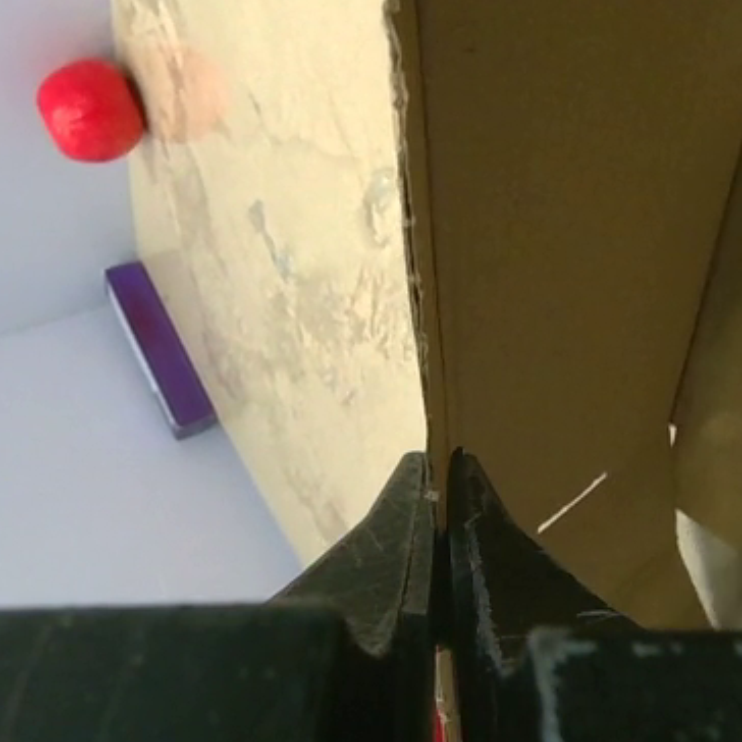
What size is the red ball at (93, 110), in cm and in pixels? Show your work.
Physical size ~ 6.8 cm
Endpoints: (50, 130), (134, 92)
Apparent size = sqrt((134 - 50)**2 + (130 - 92)**2) = 92 px
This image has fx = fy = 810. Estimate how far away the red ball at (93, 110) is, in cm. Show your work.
Distance from the camera = focal length * physical size / apparent size = 810 * 6.8 / 92 = 59.9 cm
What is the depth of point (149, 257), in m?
0.804
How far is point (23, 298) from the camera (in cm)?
81.7
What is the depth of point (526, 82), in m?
0.124
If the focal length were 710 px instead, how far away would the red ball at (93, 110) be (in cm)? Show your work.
Distance from the camera = focal length * physical size / apparent size = 710 * 6.8 / 92 = 52.5 cm
